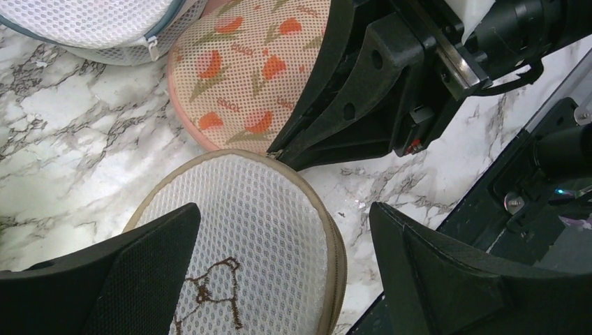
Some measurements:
> The laundry bag at column 114, row 31 on the left side of the tool? (yes/no)
Yes
> Say whether the orange flowered pouch is left of the gripper. (yes/no)
Yes
> Could you estimate how far the laundry bag at column 114, row 31 is from the camera, in inches?
8.3 in
